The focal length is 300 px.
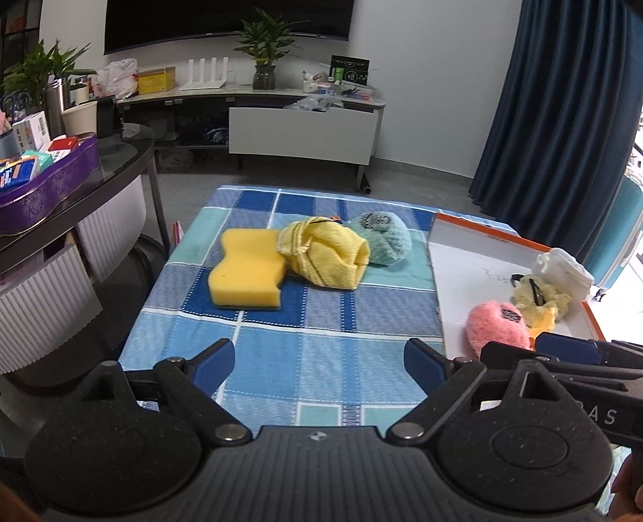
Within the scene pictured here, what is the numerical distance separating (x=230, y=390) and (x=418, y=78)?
1621mm

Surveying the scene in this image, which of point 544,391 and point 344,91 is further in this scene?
point 344,91

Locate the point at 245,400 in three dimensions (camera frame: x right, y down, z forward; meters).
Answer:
(-0.058, 0.096, 0.208)

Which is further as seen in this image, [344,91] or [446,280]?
[344,91]

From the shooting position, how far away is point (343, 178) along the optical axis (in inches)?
57.02

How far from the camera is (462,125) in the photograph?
1.411 metres

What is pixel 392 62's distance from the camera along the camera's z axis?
1212mm

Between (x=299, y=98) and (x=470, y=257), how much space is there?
3.344 ft

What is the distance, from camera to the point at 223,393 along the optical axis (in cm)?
20.9

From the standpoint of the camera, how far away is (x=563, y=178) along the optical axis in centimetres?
84.7

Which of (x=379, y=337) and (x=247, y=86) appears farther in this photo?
(x=247, y=86)

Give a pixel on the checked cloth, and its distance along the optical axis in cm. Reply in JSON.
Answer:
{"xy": [306, 361], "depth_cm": 24.2}

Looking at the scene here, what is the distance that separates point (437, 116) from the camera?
139.7 centimetres

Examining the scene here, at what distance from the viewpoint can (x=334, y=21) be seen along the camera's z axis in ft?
3.407

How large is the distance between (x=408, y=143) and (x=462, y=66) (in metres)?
0.568

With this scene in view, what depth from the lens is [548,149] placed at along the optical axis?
35.15 inches

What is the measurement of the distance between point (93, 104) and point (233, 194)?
396mm

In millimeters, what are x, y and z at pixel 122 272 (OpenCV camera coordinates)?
(-596, -4, 759)
